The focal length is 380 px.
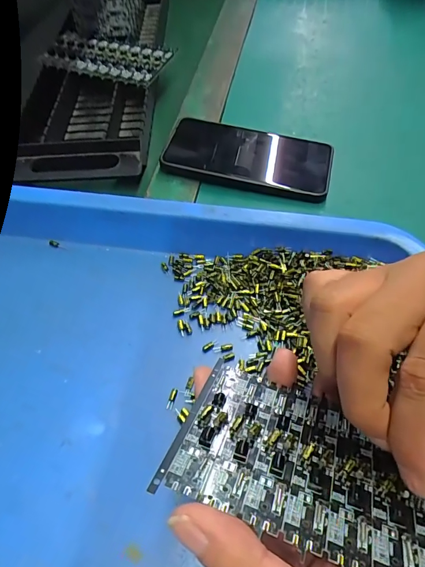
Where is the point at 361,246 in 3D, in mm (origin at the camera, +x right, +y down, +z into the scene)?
(114, -28, 289)

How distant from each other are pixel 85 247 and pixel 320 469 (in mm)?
247

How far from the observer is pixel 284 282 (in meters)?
0.289

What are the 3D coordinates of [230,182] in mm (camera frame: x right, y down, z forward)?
(17, -96, 361)

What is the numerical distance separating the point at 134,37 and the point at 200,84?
134 millimetres

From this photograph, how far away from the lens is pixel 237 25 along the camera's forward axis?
1.712 ft

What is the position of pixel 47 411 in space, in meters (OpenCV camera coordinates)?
(-0.107, 0.083, 0.247)

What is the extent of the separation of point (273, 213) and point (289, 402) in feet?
0.506

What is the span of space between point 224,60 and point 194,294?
0.343 m

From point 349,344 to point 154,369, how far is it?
0.148 meters

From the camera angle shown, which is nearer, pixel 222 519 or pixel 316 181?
pixel 222 519

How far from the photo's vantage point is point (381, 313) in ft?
0.480

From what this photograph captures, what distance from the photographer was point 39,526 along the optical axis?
21.1 cm

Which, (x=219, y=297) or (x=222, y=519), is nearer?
(x=222, y=519)

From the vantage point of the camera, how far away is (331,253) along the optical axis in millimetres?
295

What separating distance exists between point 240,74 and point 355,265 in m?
0.286

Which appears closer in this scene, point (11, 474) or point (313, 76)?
point (11, 474)

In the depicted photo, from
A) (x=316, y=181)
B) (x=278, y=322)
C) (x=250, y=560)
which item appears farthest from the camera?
(x=316, y=181)

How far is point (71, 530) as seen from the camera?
0.689 feet

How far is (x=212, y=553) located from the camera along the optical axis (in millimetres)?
127

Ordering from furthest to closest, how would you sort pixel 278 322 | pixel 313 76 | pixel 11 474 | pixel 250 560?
pixel 313 76 > pixel 278 322 > pixel 11 474 > pixel 250 560

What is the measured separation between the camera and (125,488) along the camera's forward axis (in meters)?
0.222

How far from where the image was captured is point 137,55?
0.442 m
